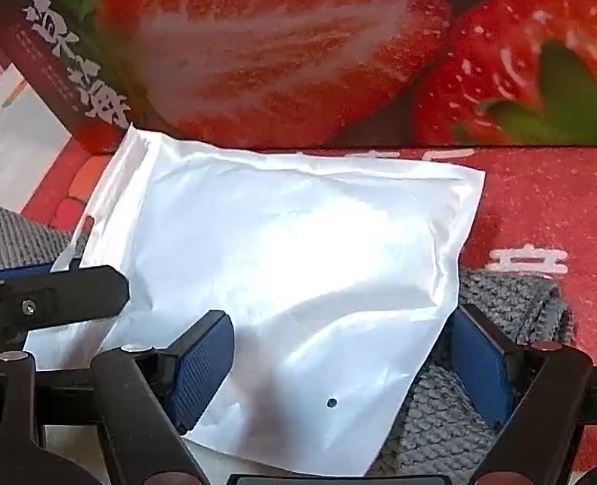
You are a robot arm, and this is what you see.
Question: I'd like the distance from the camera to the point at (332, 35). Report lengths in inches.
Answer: 7.4 inches

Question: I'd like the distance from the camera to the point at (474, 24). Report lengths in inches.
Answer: 6.3 inches

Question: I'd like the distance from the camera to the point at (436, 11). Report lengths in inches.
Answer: 6.4 inches

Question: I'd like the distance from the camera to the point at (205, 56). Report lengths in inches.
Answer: 8.7 inches

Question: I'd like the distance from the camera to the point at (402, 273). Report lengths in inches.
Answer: 5.8 inches

